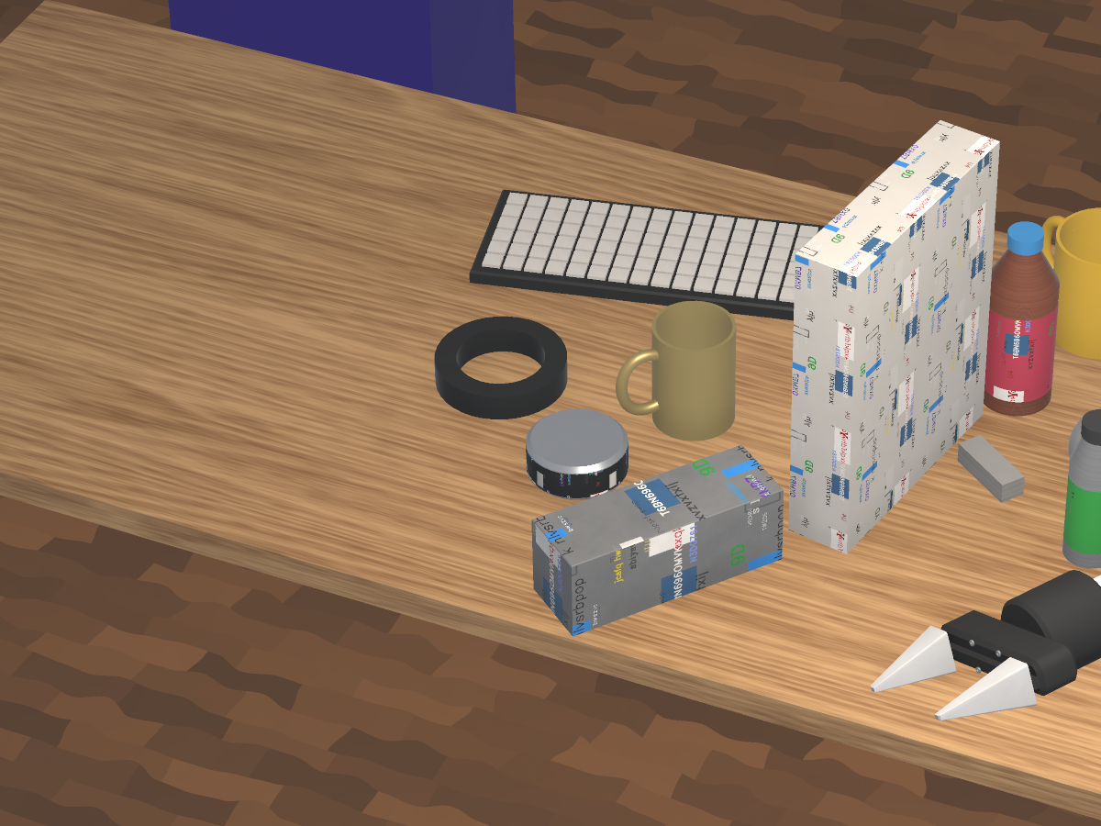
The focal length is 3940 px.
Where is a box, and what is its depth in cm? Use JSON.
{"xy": [891, 334], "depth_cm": 310.6}
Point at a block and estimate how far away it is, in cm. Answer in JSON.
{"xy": [991, 468], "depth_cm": 324.0}
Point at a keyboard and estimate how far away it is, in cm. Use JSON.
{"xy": [641, 253], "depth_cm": 348.7}
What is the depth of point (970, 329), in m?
3.236
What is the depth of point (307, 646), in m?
4.193
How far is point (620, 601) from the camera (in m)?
3.118
